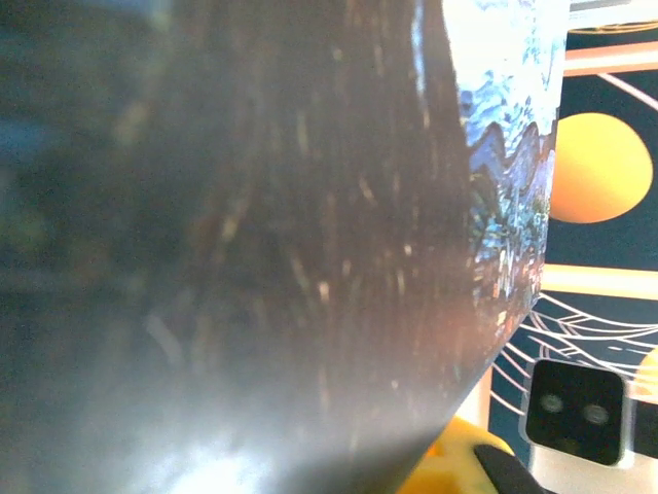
The point at <571, 267> lies at roughly 0.640 m from the camera.
Relative to the camera, the point at <630, 57> sits at a depth of 0.628 m.
For the point at <633, 475> versus the point at <593, 319>, closer to the camera is the point at <633, 475>.
The point at <592, 179> sits 0.637 m from the camera.
